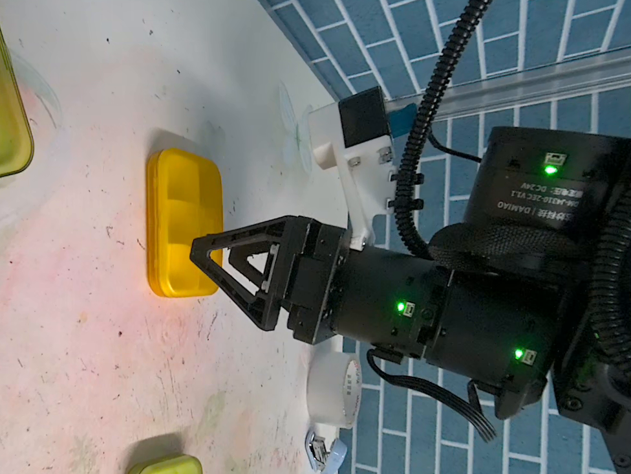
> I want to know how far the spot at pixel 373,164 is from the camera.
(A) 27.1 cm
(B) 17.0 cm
(A)
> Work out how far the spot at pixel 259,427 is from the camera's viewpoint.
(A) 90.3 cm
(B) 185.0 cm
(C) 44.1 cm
(C)
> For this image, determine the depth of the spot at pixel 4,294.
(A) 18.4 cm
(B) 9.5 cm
(A)
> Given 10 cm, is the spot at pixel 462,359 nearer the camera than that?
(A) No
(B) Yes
(A)
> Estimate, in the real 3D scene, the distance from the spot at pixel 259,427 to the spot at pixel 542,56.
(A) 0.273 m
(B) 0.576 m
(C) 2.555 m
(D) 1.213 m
(B)
